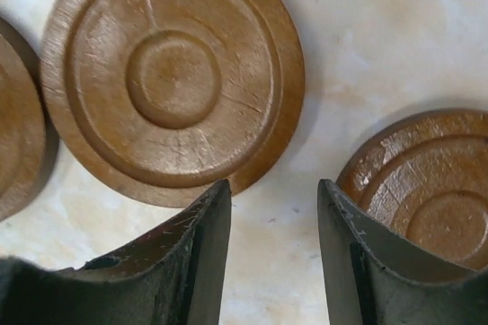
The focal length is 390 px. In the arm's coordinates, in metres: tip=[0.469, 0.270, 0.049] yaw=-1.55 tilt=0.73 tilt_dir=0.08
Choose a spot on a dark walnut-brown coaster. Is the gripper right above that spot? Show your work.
Dark walnut-brown coaster: pixel (459, 178)
Spot straight below the gripper: (277, 171)
Gap right in the picture ≈ 0.077 m
Gap up in the picture ≈ 0.001 m
Picture right, in the arm's axes = (cos(yaw), sin(yaw)) = (cos(-1.55), sin(-1.55)) = (0.021, -1.000)
Picture up, in the arm's axes = (-sin(yaw), cos(yaw)) = (1.000, 0.021)
Move = gap right × picture right + gap up × picture up = 0.077 × (0.021, -1.000) + 0.001 × (1.000, 0.021) = (0.003, -0.077) m
Goal = tip + move = (0.469, 0.270) + (0.003, -0.077) = (0.472, 0.193) m
Distance to move = √(0.003² + (-0.077)²) = 0.077 m
Lined up (within 0.02 m)? 0.077 ≥ 0.02, so no
